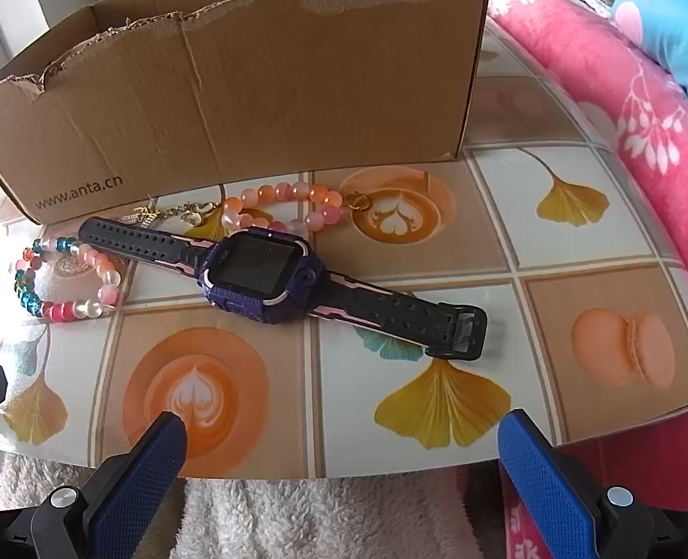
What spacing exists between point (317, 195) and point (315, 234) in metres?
0.024

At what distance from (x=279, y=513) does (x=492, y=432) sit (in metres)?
0.095

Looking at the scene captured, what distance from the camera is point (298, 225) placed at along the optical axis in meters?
0.192

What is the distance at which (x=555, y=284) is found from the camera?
0.562ft

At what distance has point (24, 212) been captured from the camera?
0.211 meters

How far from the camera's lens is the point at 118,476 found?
0.230 ft

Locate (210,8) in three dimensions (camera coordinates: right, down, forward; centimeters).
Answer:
(-5.7, -11.9, 12.9)

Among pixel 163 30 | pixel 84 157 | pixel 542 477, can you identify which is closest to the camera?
pixel 542 477

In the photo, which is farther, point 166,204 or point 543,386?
point 166,204

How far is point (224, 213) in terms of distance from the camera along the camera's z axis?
20.1 cm

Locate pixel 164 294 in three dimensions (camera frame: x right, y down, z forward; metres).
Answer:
(-0.090, 0.006, 0.178)

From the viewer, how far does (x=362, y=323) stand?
0.158 metres

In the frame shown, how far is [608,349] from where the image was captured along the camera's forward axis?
149 mm

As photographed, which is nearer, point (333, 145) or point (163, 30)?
point (163, 30)

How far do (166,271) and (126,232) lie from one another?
0.045 m

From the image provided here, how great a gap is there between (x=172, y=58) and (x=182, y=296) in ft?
0.385

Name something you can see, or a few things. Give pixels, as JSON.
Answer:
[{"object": "pink bead bracelet", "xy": [279, 208]}, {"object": "small gold chain", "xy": [182, 212]}]

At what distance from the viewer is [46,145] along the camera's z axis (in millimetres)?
169
